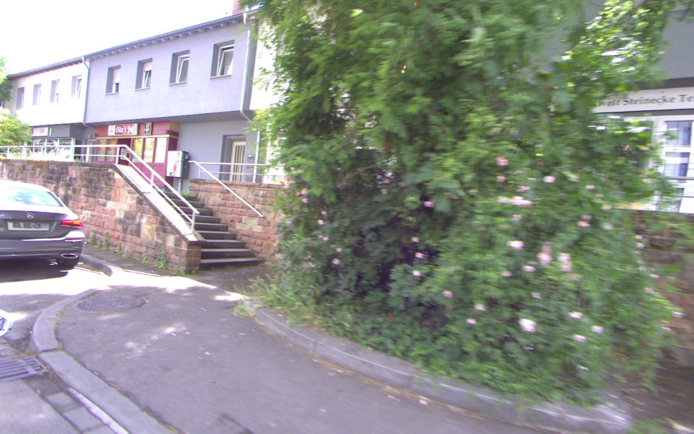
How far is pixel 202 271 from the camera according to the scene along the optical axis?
6.81m

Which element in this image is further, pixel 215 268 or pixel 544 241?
pixel 215 268

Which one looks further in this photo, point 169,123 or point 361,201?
point 169,123

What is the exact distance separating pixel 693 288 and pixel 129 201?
9.50 metres

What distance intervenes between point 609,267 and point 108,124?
2038cm

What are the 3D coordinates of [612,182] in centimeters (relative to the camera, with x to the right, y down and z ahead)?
(235, -38, 318)

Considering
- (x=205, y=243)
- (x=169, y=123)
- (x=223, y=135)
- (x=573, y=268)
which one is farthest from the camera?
(x=169, y=123)

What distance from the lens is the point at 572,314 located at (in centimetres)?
272

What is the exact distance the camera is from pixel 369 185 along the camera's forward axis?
3713mm

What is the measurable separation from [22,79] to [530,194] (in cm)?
3017

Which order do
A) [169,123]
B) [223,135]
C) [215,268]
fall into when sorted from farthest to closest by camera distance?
[169,123] → [223,135] → [215,268]

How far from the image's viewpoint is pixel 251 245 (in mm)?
8500

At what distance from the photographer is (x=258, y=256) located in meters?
8.36

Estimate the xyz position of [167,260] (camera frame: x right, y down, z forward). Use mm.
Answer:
(-3433, 615, 6757)

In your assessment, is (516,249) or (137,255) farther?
(137,255)

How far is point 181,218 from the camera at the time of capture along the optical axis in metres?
8.21

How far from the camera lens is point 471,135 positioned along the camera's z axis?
2792mm

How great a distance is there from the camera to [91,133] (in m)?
19.3

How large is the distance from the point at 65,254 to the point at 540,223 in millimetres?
6828

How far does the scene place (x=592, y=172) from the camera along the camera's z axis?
10.5ft

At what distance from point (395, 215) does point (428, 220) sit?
37.7 inches

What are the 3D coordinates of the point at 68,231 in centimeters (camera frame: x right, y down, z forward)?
(-462, 8, 588)

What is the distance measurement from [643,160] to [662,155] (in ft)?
0.44
